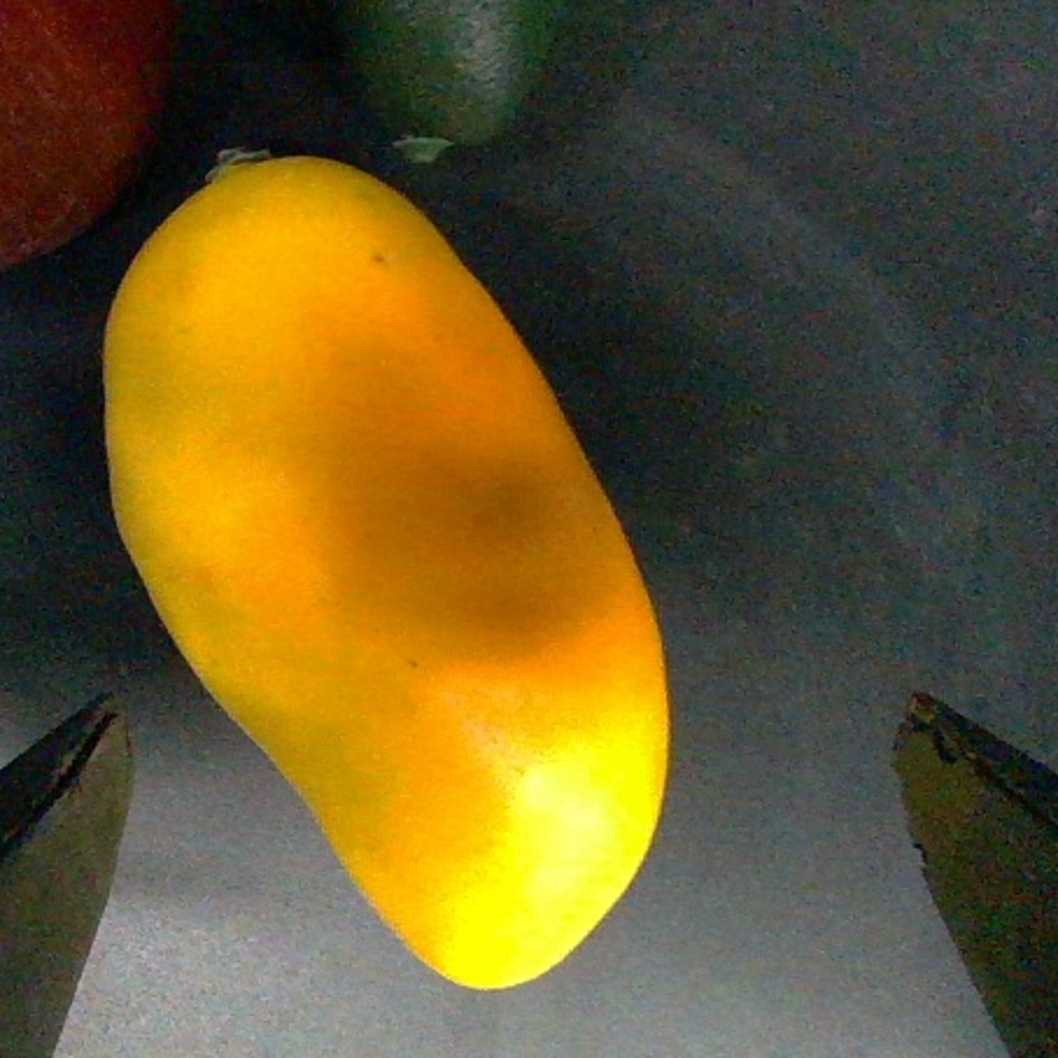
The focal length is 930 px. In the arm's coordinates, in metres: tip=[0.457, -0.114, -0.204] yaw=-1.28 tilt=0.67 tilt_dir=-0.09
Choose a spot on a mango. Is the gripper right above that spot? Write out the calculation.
Mango: pixel (383, 555)
Going straight down, the gripper lands at: (480, 714)
Offset right in the image ≈ -0.011 m
Offset up in the image ≈ 0.018 m
Image right, in the arm's axes = (cos(yaw), sin(yaw)) = (cos(-1.28), sin(-1.28)) = (0.287, -0.958)
Image up, in the arm's axes = (-sin(yaw), cos(yaw)) = (0.958, 0.287)
Move = offset right * image right + offset up * image up = -0.011 * (0.287, -0.958) + 0.018 * (0.958, 0.287) = (0.014, 0.016) m
Goal = tip + move = (0.457, -0.114) + (0.014, 0.016) = (0.471, -0.098) m
Distance to move = sqrt(0.014^2 + 0.016^2) = 0.021 m
Lined up (within 0.02 m)? 0.021 >= 0.02, so no
